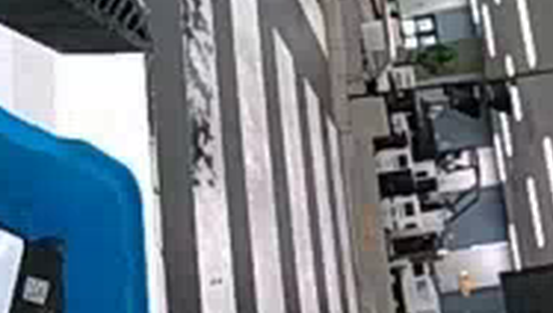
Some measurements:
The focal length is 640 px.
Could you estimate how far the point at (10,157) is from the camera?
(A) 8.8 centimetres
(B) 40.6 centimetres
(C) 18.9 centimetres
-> (B)
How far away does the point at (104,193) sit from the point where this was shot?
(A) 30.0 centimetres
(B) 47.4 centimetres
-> (B)
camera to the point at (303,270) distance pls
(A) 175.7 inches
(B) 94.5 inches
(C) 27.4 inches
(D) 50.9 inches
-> (A)
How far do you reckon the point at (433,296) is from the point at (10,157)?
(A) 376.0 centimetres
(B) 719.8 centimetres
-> (B)
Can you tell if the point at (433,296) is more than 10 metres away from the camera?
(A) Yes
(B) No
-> (B)
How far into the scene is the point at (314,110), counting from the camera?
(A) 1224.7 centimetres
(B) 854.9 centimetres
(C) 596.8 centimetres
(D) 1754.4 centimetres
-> (C)
